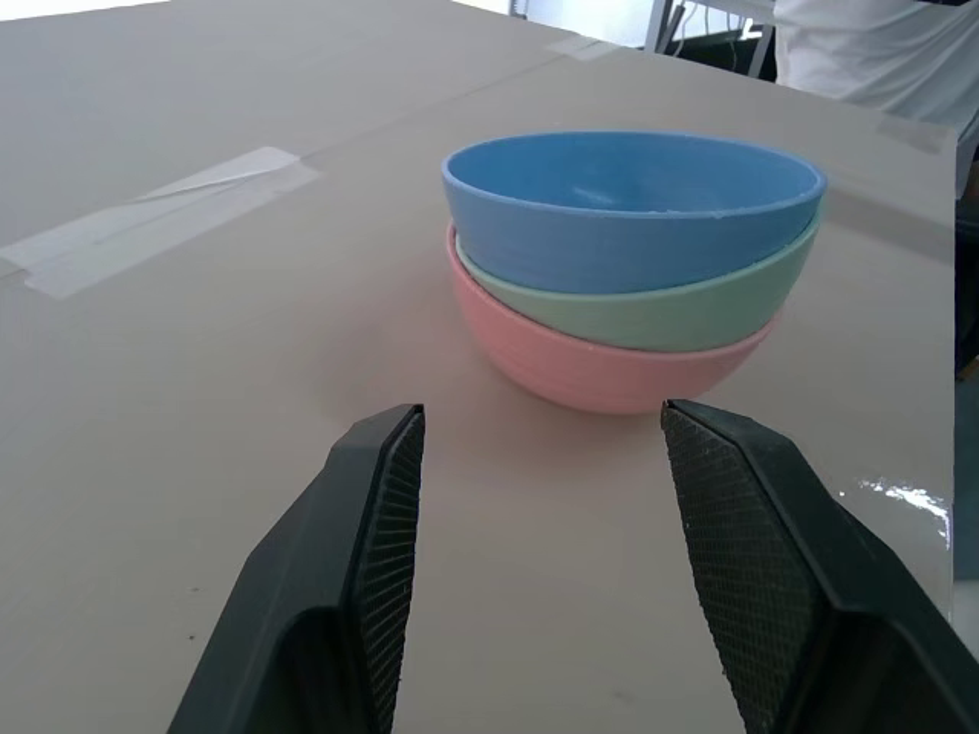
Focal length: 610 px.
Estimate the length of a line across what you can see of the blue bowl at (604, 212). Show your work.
Actual size ~ 12.3 cm
Edges: (452, 212), (816, 212)
Apparent size = 816 - 452 = 364 px
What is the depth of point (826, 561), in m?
0.060
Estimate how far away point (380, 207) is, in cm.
37.1
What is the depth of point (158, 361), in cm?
25.4
